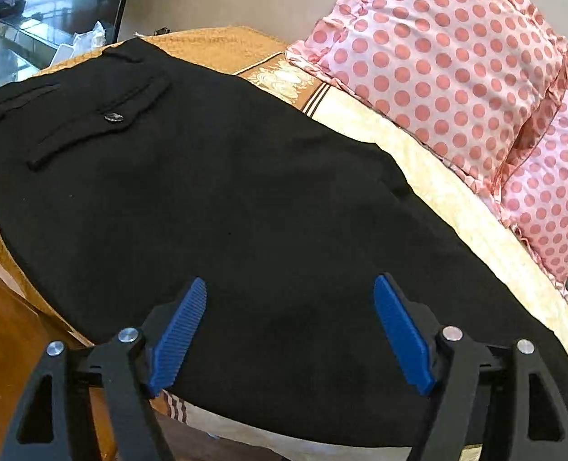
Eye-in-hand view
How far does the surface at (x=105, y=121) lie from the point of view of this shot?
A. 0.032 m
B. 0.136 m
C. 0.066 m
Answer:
B. 0.136 m
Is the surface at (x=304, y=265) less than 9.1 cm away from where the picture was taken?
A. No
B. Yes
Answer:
A. No
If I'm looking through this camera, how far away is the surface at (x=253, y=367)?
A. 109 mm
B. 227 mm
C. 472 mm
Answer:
A. 109 mm
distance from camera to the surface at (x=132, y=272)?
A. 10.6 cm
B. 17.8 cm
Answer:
A. 10.6 cm
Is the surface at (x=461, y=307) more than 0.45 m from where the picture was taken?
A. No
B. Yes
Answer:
A. No
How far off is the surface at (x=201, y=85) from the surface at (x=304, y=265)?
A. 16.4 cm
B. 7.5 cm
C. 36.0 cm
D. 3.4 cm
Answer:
A. 16.4 cm
